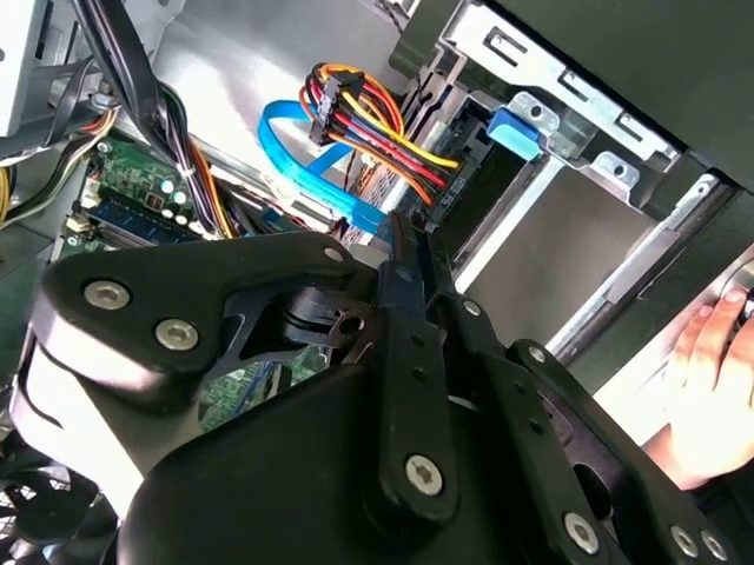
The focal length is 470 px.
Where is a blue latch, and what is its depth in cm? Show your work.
Position in the image: (514, 130)
Endpoints: (491, 118), (540, 149)
Size in the image = √((540 - 491)² + (149 - 118)²) = 58 px
True size ≈ 1.8 cm
Depth = focal length · true size / size in the image = 470 · 1.8 / 58 = 14.6 cm
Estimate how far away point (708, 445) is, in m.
0.392
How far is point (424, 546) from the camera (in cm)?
6.3
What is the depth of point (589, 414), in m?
0.106
